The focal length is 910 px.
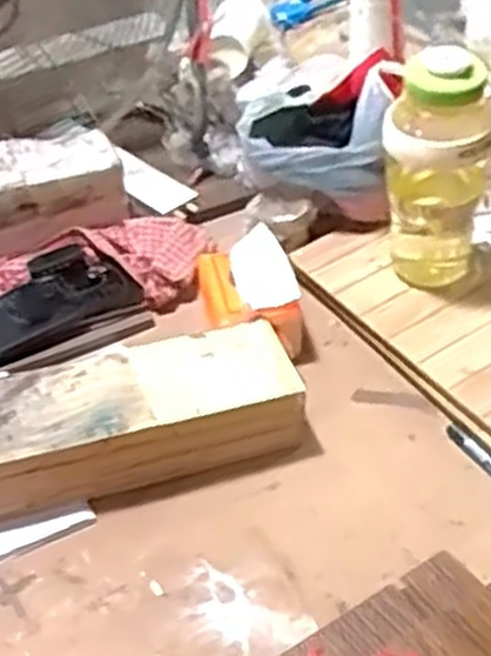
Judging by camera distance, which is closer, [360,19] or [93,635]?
[93,635]

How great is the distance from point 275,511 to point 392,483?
4.48 inches

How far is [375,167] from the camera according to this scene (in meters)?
1.03

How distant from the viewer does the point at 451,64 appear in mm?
859

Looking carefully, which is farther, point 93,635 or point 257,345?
point 257,345

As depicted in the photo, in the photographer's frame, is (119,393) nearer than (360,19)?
Yes

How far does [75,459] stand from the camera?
798 millimetres

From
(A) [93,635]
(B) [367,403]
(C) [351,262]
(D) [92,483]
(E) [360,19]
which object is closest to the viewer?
(A) [93,635]

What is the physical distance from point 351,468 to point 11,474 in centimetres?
31.7

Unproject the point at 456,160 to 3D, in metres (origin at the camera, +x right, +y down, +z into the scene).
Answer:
(0.200, -0.158, 0.886)

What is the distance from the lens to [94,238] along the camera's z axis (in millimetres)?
1118

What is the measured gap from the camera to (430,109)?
887 millimetres

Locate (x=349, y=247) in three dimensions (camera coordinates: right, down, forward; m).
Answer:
(0.120, -0.093, 1.073)

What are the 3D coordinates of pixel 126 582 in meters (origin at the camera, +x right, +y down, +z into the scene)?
(-0.102, 0.218, 0.770)

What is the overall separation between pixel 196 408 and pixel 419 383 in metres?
0.23

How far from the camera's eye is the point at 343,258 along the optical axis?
1.06 metres

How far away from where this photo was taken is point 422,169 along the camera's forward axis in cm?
95.1

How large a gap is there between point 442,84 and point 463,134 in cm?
5.1

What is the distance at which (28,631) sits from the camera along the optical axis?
72.3 centimetres

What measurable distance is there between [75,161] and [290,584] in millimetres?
580

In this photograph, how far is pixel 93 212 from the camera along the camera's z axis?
112.3 centimetres

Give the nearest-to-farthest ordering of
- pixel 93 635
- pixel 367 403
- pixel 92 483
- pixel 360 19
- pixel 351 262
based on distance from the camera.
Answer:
pixel 93 635 → pixel 92 483 → pixel 367 403 → pixel 351 262 → pixel 360 19

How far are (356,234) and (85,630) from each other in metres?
0.56
